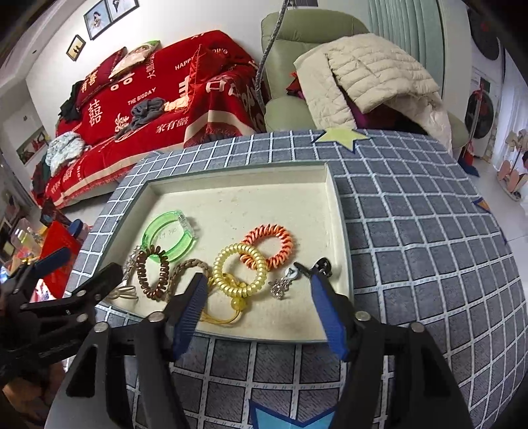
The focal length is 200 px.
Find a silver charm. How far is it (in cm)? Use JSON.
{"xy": [279, 286], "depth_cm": 18.5}
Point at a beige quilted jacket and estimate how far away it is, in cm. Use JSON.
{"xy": [375, 72], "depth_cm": 37.7}
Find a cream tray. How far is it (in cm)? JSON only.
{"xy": [222, 204], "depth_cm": 27.5}
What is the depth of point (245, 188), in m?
0.288
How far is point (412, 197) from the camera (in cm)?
22.4
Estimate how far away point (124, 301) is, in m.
0.202
